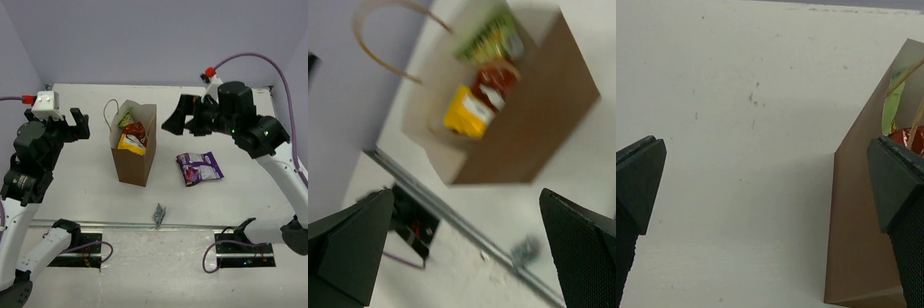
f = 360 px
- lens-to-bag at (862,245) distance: 32.1cm
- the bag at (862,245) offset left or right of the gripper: right 8.2cm
